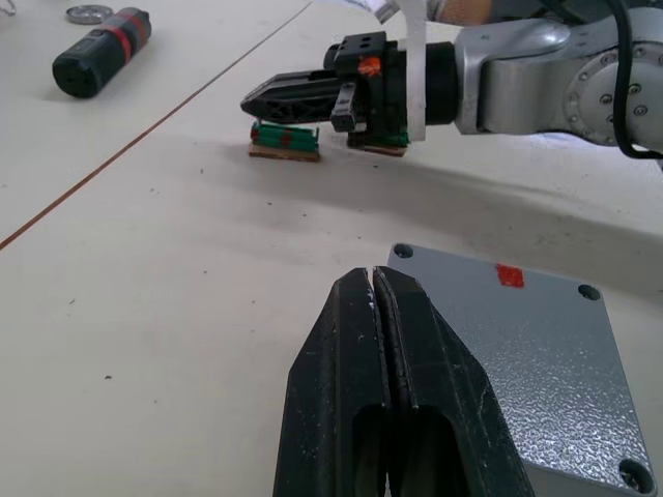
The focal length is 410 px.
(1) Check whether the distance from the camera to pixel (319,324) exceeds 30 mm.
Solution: yes
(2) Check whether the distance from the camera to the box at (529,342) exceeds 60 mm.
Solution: yes
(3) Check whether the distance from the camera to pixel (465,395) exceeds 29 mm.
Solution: yes
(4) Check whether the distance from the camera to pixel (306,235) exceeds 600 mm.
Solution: no
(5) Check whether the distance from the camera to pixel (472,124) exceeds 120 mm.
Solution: yes
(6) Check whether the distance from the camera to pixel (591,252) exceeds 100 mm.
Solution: yes
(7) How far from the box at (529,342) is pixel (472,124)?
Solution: about 167 mm
